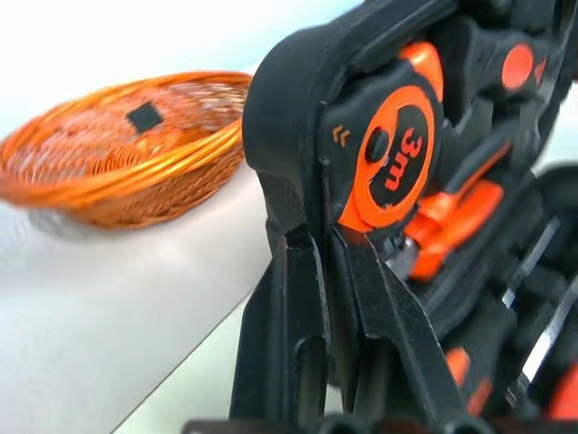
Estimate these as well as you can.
Find the depth of the tape measure @ 392,157. I need it in cm. Answer in a sentence. -> From where the picture was taken, the tape measure @ 392,157 is about 10.2 centimeters away.
please estimate depth for point 466,216
I need it in cm. Answer in a sentence. -> The distance from the camera to point 466,216 is 16.6 centimeters.
how far the tape measure @ 392,157 from point 209,382
I need it in cm. Answer in a sentence. -> The distance separating the tape measure @ 392,157 and point 209,382 is roughly 15.1 centimeters.
Find the distance between point 368,63 and the camera. I need it in cm. Answer in a sentence. -> The z-distance from the camera to point 368,63 is 8.3 centimeters.
Estimate how far from the lens point 209,382 is. I need it in cm. Answer in a sentence. -> Measured from the camera, point 209,382 is 18.6 centimeters away.
Assess if point 424,68 is at a larger distance from the camera than point 558,253. -> no
I'd like to know the distance between point 515,268 and point 470,337. I need it in cm. Answer in a sentence. -> Measured point to point, point 515,268 and point 470,337 are 5.2 centimeters apart.
